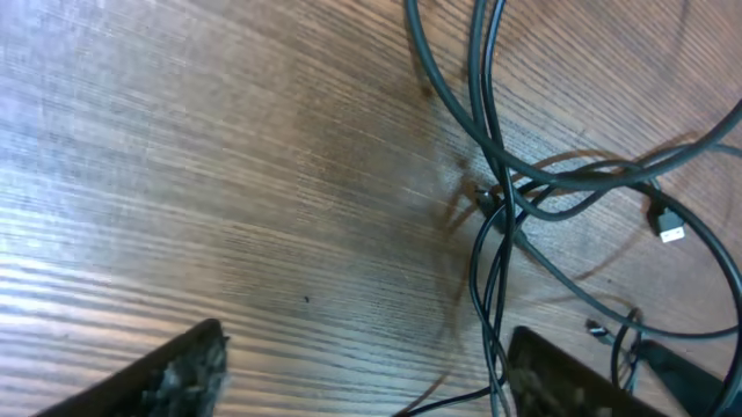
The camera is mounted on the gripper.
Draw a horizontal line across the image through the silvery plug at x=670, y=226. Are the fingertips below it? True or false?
True
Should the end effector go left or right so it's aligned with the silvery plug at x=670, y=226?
right
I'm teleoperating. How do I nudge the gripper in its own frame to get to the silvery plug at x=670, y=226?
182 millimeters right, then 36 millimeters down, then 128 millimeters forward
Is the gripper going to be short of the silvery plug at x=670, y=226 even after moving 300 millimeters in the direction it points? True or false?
False
